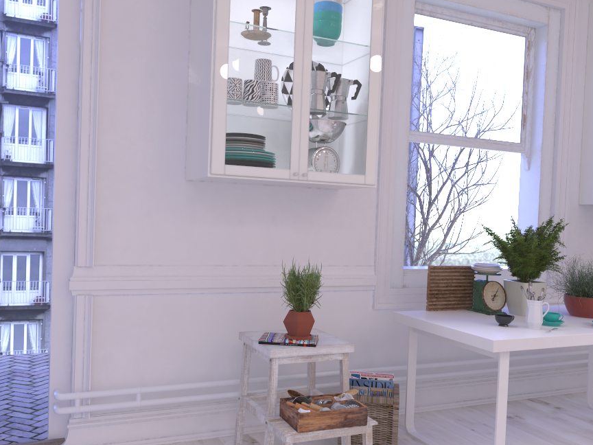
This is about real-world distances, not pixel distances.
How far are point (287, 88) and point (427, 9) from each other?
141 cm

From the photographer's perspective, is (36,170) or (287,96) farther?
(36,170)

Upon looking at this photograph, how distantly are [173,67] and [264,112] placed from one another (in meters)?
0.55

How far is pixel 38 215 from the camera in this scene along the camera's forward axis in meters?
5.74

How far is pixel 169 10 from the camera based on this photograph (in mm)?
2864

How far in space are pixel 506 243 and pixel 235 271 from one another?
1.36 meters

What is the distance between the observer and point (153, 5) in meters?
2.83

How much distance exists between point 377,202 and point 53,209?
164 centimetres

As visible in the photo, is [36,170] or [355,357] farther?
[36,170]

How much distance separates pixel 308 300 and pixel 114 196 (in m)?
1.00

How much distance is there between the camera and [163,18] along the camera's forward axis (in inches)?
112

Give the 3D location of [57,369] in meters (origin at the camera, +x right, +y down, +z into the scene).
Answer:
(-1.07, 0.66, 2.75)

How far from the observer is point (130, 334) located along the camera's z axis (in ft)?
9.27

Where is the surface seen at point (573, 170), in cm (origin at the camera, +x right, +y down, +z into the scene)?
(181, -34, 395)

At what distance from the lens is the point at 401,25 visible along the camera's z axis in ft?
11.2

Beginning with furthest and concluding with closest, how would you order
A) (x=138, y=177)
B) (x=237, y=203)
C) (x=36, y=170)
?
(x=36, y=170), (x=237, y=203), (x=138, y=177)

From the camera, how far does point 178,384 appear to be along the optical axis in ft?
9.40

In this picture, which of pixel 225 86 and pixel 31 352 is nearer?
pixel 225 86

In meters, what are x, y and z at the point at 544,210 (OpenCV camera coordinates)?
(1.61, -0.08, 3.90)

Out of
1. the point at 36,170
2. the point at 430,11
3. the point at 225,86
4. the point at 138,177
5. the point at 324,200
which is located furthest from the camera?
the point at 36,170

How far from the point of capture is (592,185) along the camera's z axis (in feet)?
12.7

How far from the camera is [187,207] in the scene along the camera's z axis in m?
2.92

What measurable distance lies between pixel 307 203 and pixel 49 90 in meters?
3.67
